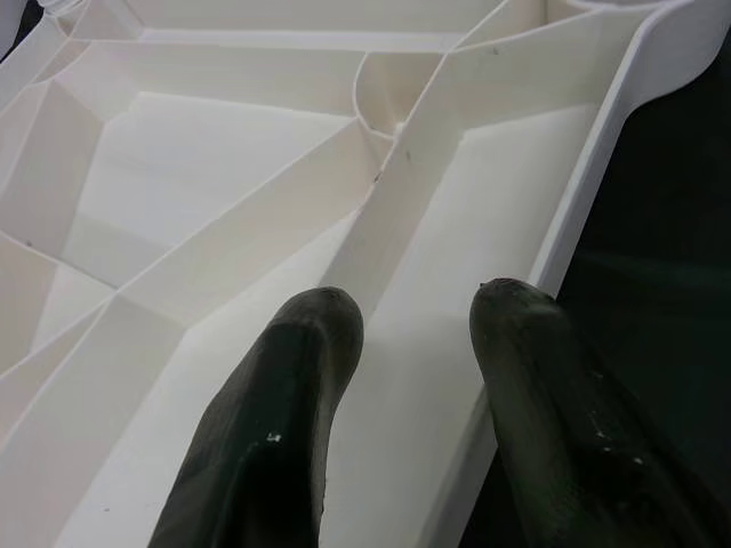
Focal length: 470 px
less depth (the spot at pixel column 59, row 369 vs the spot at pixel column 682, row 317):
the spot at pixel column 682, row 317
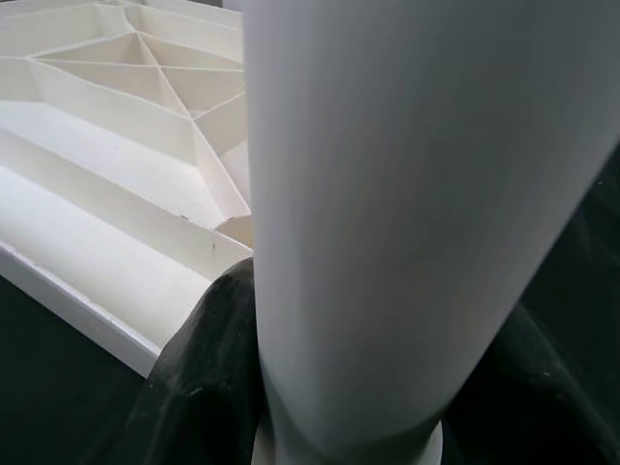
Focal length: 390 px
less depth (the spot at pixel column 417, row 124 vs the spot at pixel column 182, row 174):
the spot at pixel column 417, row 124
